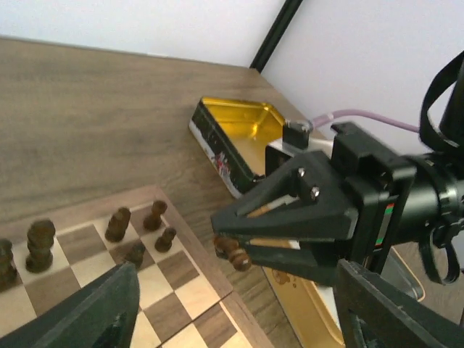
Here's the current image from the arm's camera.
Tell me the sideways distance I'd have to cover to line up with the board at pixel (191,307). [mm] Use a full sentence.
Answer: To line the gripper up with the board at pixel (191,307), it needs to move 38 mm to the left.
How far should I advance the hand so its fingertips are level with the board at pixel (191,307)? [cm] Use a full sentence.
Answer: The approach depth from the fingertips to the board at pixel (191,307) is about 10.1 cm.
